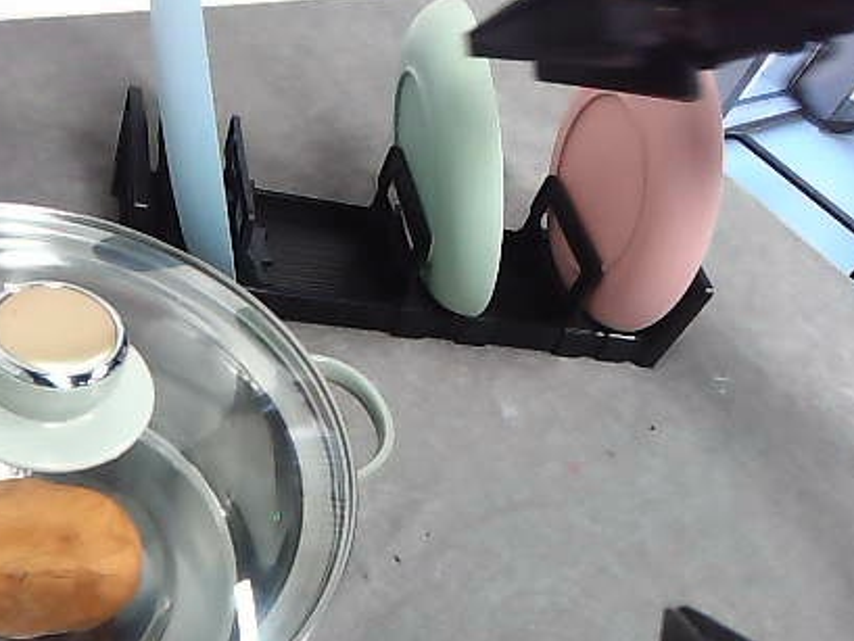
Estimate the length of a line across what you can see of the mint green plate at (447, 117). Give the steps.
Physical span ≈ 19.4 cm
Edge pixels: (436, 1), (462, 313)
Apparent span = √((462 − 436)² + (313 − 1)²) = 313 px
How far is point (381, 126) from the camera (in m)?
0.836
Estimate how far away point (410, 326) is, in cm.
65.3
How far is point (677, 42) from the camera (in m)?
0.443
